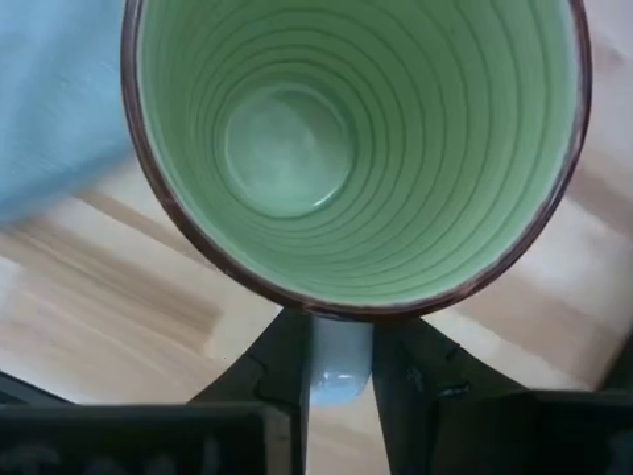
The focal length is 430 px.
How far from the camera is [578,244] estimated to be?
10.33 inches

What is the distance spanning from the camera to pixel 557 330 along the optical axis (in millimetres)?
266

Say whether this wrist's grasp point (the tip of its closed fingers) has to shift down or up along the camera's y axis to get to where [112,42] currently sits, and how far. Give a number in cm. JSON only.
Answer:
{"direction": "up", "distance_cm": 11.1}

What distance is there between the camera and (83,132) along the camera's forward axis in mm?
193

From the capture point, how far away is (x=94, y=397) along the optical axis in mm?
223

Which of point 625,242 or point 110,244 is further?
point 625,242

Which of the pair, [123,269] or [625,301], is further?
[625,301]

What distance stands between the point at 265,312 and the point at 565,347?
184 millimetres

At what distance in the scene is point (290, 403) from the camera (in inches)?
2.51

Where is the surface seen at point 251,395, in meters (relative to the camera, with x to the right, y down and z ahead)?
(-0.009, 0.022, 0.060)

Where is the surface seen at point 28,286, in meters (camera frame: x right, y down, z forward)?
(-0.149, 0.026, 0.210)

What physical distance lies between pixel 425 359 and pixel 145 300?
18.5 cm

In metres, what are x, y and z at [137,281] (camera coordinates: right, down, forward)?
(-0.094, 0.023, 0.220)

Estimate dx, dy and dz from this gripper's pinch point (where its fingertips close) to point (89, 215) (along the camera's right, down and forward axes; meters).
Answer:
(-0.120, -0.030, 0.103)

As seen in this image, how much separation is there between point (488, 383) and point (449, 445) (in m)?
0.011

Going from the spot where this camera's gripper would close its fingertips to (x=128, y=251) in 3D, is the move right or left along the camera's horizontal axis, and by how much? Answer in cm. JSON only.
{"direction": "left", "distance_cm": 10.2}

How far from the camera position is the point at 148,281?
8.71 inches

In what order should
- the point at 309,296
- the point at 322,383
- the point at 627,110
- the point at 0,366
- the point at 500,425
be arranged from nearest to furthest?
the point at 500,425 → the point at 309,296 → the point at 322,383 → the point at 0,366 → the point at 627,110

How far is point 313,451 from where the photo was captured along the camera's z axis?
24.8cm

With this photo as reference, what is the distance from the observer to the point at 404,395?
7.8cm

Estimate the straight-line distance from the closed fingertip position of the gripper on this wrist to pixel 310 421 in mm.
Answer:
162

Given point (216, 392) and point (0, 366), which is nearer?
point (216, 392)

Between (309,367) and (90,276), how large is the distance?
0.175 metres

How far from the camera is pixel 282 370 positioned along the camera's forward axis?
0.069m

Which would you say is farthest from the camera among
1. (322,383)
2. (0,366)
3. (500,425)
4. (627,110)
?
(627,110)

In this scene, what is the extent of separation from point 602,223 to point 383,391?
23.6cm
